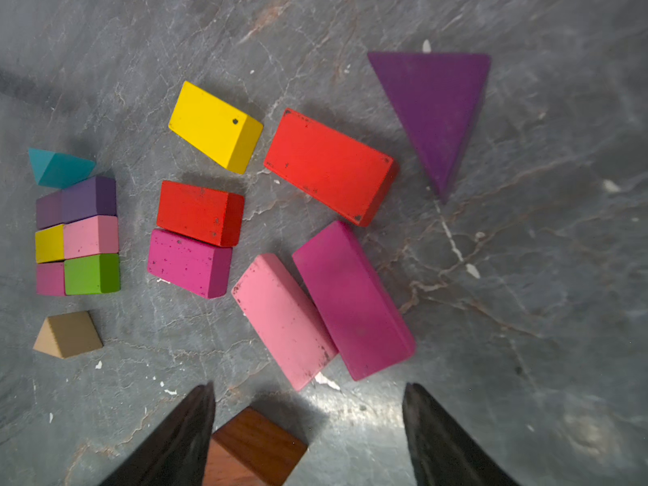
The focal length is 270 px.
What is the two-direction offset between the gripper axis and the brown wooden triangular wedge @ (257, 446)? The offset is 27mm left and 60mm down.
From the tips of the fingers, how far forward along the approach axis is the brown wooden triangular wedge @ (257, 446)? It's 17mm.
